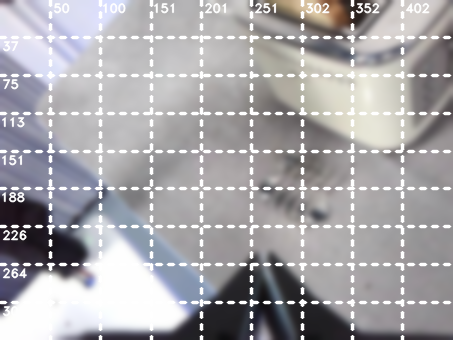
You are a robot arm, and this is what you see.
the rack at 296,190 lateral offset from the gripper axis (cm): 4.6 right
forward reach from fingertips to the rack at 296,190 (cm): 36.5
